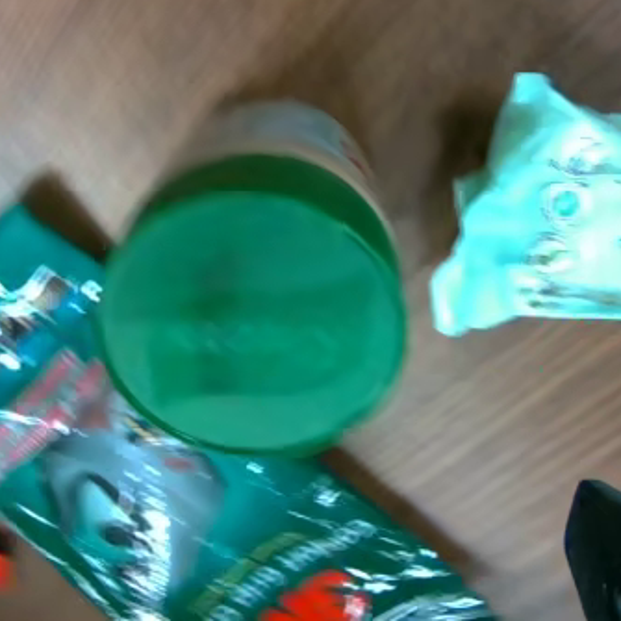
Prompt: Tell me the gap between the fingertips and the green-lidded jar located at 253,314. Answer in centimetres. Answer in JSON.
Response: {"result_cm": 4.0}

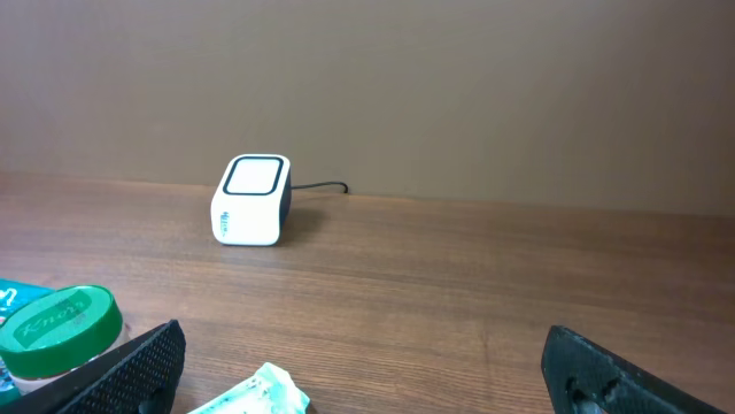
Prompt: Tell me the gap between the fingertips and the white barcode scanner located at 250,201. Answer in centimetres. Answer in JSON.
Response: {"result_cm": 41.2}

